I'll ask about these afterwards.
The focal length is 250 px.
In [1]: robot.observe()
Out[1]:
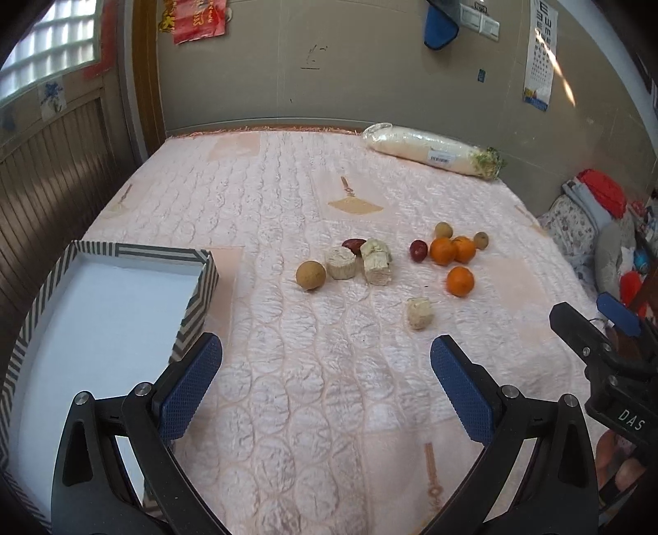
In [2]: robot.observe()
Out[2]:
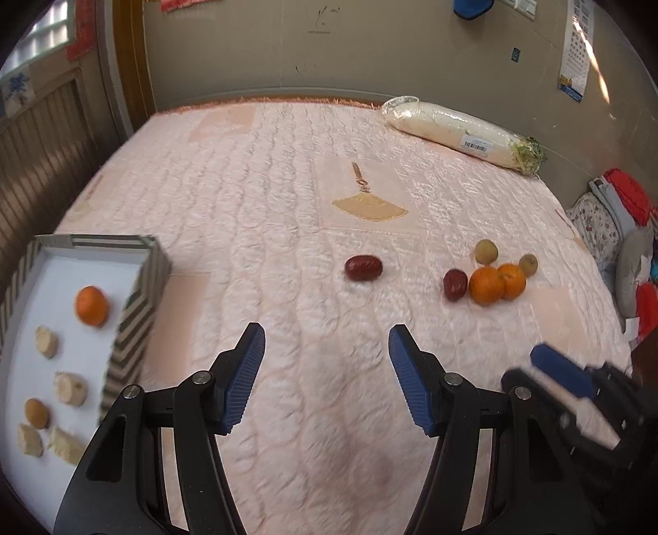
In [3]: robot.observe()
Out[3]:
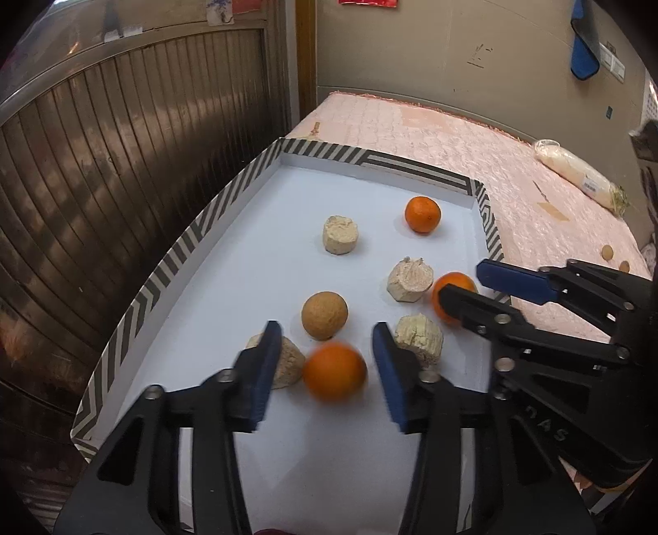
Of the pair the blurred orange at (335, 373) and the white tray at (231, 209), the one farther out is the white tray.
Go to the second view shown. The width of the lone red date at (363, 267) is 2 centimeters.
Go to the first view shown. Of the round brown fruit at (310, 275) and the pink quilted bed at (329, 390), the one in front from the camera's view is the pink quilted bed.
